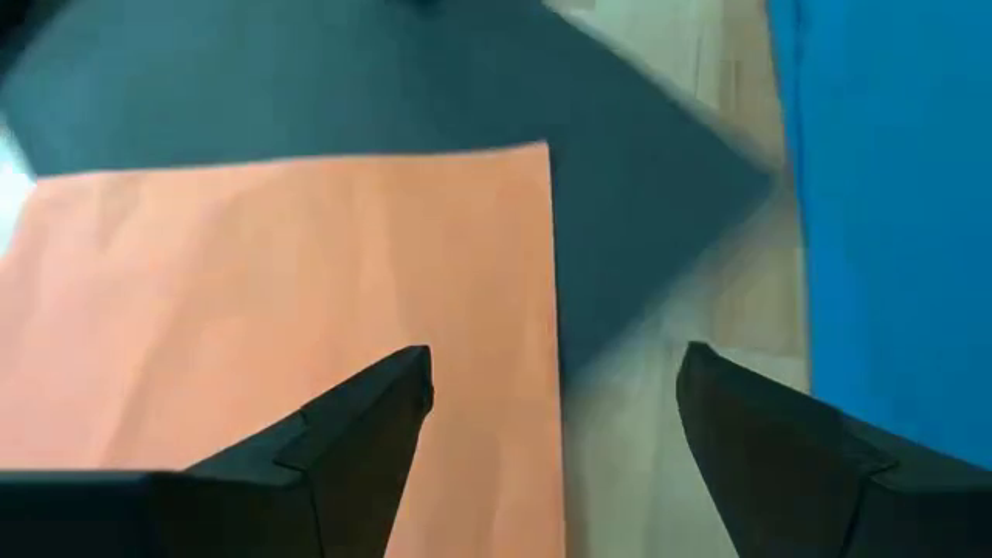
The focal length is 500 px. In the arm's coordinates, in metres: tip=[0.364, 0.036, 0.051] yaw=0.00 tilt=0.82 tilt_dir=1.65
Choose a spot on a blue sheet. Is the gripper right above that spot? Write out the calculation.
Blue sheet: pixel (884, 61)
Going straight down, the gripper lands at: (549, 424)
Error right in the image: about 0.148 m
Error up in the image: about 0.145 m
Image right, in the arm's axes = (cos(yaw), sin(yaw)) = (cos(0.00), sin(0.00)) = (1.000, 0.000)
Image up, in the arm's axes = (-sin(yaw), cos(yaw)) = (0.000, 1.000)
Move = error right * image right + error up * image up = 0.148 * (1.000, 0.000) + 0.145 * (0.000, 1.000) = (0.148, 0.145) m
Target = tip + move = (0.364, 0.036) + (0.148, 0.145) = (0.512, 0.181) m
Length of the move = sqrt(0.148^2 + 0.145^2) = 0.207 m
Lined up (within 0.02 m)? 0.207 >= 0.02, so no
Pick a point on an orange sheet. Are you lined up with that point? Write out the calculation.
Orange sheet: pixel (211, 287)
Going straight down, the gripper lands at: (549, 424)
Error right in the image: about -0.127 m
Error up in the image: about 0.054 m
Image right, in the arm's axes = (cos(yaw), sin(yaw)) = (cos(0.00), sin(0.00)) = (1.000, 0.000)
Image up, in the arm's axes = (-sin(yaw), cos(yaw)) = (0.000, 1.000)
Move = error right * image right + error up * image up = -0.127 * (1.000, 0.000) + 0.054 * (0.000, 1.000) = (-0.127, 0.054) m
Target = tip + move = (0.364, 0.036) + (-0.127, 0.054) = (0.237, 0.090) m
Length of the move = sqrt((-0.127)^2 + 0.054^2) = 0.138 m
Lined up (within 0.02 m)? 0.138 >= 0.02, so no
